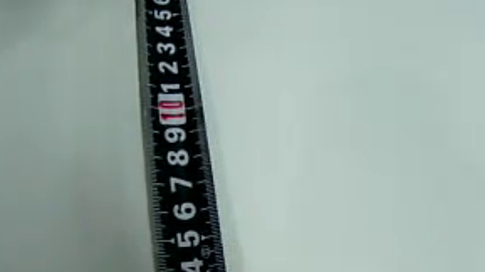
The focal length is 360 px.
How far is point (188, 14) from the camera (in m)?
0.145
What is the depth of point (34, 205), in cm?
14.0
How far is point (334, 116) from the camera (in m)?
0.145
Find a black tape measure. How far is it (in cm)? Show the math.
Pixel: (190, 256)
Edges: (146, 157), (208, 149)
Size in the image = √((208 - 146)² + (157 - 149)²) = 63 px
Real size ≈ 2.3 cm
Depth = focal length × real size / size in the image = 360 × 2.3 / 63 = 13.1 cm
